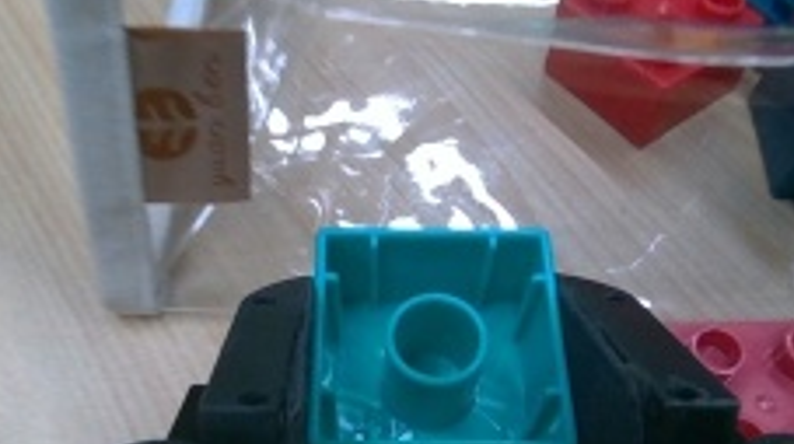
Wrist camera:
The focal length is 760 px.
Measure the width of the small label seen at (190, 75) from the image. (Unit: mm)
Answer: 17 millimetres
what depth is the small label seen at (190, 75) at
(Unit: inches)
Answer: 4.7 inches
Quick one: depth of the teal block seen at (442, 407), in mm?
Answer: 92 millimetres
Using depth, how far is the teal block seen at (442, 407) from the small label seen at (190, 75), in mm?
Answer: 65 millimetres
